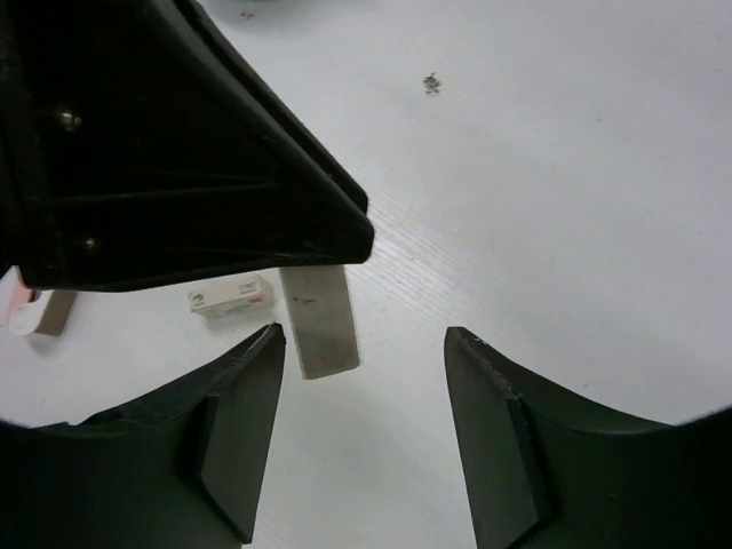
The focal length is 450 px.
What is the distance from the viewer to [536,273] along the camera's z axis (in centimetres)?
32.7

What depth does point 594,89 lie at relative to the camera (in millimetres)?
366

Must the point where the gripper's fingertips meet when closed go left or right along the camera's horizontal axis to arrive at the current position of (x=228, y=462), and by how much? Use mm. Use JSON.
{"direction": "left", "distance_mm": 28}

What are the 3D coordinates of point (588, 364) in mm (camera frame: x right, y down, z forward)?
(154, 62, 305)

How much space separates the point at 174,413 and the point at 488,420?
60 millimetres

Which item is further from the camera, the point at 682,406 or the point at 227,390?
the point at 682,406

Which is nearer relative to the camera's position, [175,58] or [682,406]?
[175,58]

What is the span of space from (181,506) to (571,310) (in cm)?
30.3

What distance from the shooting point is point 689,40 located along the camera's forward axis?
369 millimetres

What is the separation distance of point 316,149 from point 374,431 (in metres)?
0.23

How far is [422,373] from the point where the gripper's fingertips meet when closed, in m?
0.18

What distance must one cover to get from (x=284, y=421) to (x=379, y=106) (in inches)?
10.43

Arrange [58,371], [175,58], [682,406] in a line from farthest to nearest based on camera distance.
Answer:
1. [58,371]
2. [682,406]
3. [175,58]

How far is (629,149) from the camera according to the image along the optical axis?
13.68 inches

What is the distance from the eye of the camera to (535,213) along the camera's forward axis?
0.34 m

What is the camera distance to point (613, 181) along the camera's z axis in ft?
1.12

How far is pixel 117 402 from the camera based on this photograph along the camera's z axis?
0.34m

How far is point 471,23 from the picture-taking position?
1.311ft

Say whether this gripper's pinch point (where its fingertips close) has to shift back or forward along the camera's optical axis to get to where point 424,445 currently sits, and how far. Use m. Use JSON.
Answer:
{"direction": "forward", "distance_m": 0.153}

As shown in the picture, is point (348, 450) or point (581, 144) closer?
point (348, 450)

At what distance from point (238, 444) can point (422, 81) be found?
360 millimetres

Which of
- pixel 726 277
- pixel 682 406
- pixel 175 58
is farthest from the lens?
pixel 726 277

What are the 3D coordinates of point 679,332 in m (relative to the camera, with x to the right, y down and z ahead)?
(0.217, 0.041, 0.304)

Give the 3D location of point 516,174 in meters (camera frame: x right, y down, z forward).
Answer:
(0.121, -0.077, 0.352)

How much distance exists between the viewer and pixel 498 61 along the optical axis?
38.5cm

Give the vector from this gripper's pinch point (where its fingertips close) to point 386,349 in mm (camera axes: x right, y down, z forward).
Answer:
(17, 34, 175)

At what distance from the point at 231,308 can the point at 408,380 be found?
0.14 meters
